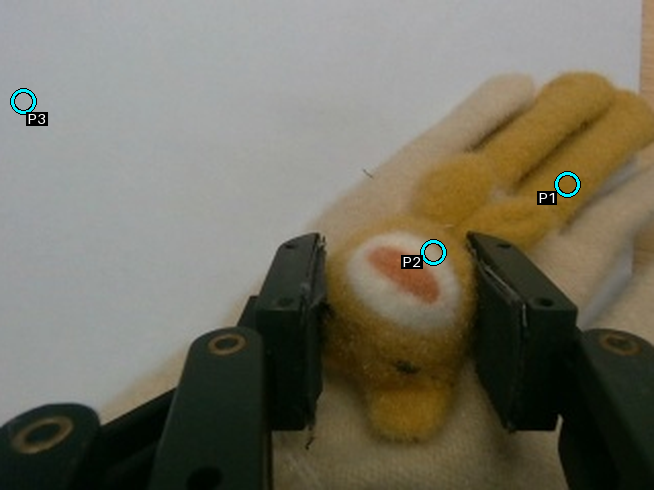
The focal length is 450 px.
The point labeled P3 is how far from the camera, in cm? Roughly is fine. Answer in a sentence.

The z-distance from the camera to the point labeled P3 is 17 centimetres.

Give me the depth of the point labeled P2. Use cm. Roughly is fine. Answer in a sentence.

From where the picture was taken, the point labeled P2 is about 9 centimetres away.

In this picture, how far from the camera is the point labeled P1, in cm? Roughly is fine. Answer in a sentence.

Relative to the camera, the point labeled P1 sits at a depth of 11 centimetres.

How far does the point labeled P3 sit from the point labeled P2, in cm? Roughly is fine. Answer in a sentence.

The point labeled P2 and the point labeled P3 are 17 centimetres apart.

